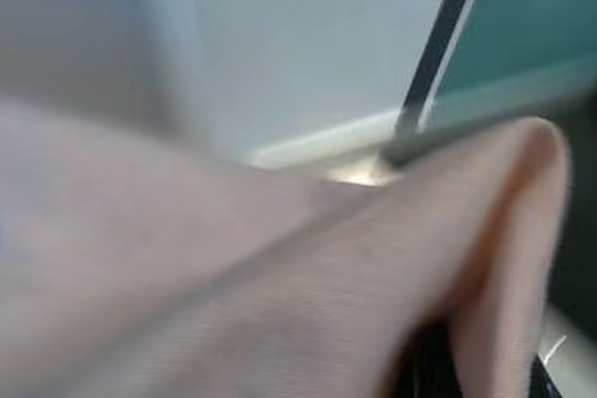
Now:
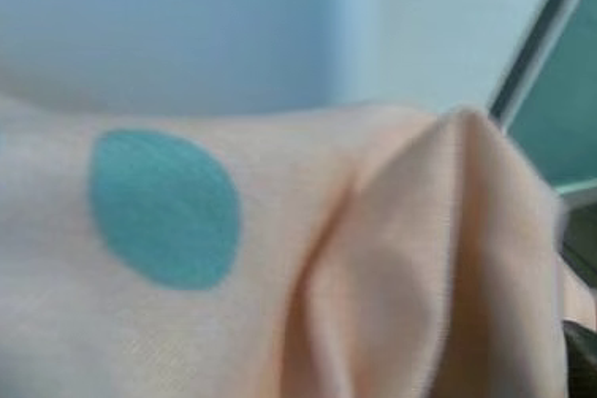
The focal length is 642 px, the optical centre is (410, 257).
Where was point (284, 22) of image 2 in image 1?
out of view
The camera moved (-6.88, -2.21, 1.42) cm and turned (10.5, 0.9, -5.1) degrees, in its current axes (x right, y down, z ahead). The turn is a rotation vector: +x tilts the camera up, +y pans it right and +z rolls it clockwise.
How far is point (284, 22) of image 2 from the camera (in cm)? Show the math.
Match in image 1: out of view, so can't triangulate
Estimated depth ~ 24.5 cm
